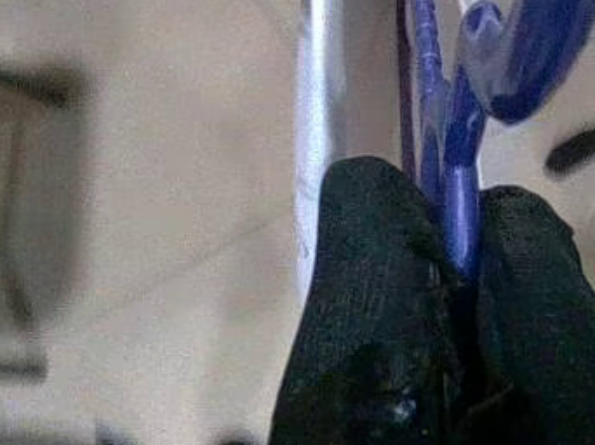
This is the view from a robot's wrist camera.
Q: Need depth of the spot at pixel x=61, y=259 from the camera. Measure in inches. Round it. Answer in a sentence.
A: The range from the camera to the spot at pixel x=61, y=259 is 38 inches.
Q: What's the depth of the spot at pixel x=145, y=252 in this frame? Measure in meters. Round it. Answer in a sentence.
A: Seen from the camera, the spot at pixel x=145, y=252 lies at a depth of 0.94 meters.
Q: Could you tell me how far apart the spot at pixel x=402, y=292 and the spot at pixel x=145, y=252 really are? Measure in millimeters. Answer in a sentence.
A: The 3D distance between the spot at pixel x=402, y=292 and the spot at pixel x=145, y=252 comes to 897 millimeters.
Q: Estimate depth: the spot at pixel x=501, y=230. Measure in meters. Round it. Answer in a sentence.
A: Along the camera's viewing axis, the spot at pixel x=501, y=230 is 0.08 meters out.
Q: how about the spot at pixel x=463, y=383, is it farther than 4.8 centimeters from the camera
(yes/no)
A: yes
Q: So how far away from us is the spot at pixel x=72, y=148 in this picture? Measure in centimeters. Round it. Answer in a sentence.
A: The z-distance from the camera to the spot at pixel x=72, y=148 is 102 centimeters.
